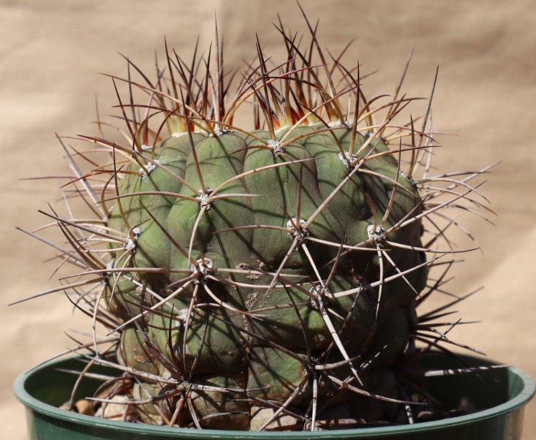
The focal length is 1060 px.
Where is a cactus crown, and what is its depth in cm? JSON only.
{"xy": [260, 242], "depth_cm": 27.2}
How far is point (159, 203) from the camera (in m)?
0.28
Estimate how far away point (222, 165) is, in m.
0.28
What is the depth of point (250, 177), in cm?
27.5
